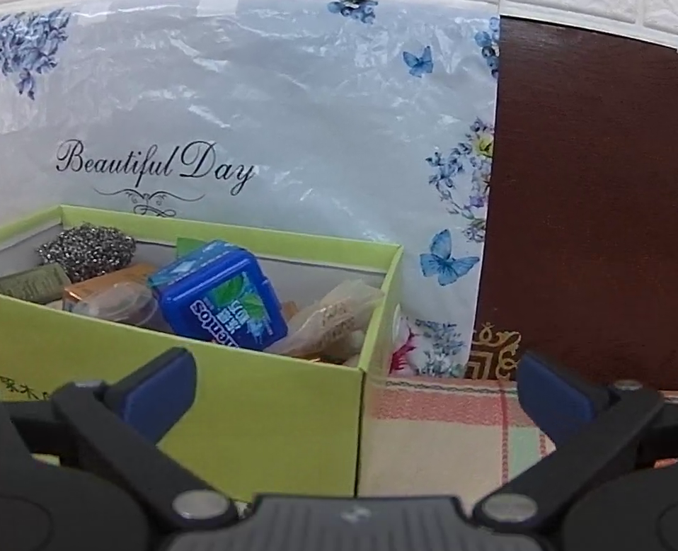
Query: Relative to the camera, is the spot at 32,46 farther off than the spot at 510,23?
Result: Yep
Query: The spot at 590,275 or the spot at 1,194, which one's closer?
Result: The spot at 590,275
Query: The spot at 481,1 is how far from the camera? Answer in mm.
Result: Approximately 302 mm
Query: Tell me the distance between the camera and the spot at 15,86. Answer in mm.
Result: Approximately 358 mm
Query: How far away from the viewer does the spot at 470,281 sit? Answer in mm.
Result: Approximately 342 mm
